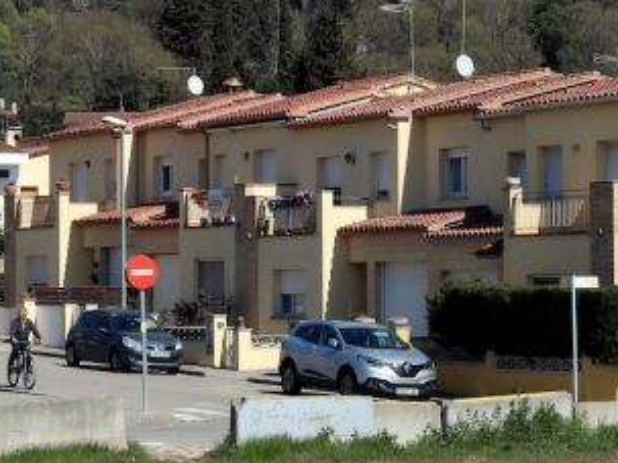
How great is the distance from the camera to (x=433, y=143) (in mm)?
54439

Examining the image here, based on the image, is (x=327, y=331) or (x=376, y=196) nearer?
(x=327, y=331)

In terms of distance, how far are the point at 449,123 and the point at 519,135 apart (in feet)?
9.79

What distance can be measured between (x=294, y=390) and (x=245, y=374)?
5.85m

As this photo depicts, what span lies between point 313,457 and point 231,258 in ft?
95.0

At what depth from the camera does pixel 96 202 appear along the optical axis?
67.3m

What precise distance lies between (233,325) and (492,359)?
38.8 feet

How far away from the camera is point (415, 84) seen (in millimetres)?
60323

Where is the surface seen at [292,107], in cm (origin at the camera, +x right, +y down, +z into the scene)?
(-43, -327, 5908)

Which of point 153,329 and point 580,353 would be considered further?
point 153,329

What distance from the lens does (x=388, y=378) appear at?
1689 inches

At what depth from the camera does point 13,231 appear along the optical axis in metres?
67.4

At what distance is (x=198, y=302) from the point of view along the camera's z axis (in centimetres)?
5680

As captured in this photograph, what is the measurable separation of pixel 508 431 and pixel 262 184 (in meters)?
28.9

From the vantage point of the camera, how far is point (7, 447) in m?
26.9

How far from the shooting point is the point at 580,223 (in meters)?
45.7

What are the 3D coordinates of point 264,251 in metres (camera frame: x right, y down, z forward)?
(-1.10, 0.50, 55.38)

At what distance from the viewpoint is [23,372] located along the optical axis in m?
44.9

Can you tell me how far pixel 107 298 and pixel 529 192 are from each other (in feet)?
48.4

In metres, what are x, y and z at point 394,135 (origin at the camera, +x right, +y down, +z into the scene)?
(2.08, -2.33, 54.67)

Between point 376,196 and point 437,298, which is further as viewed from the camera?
point 376,196
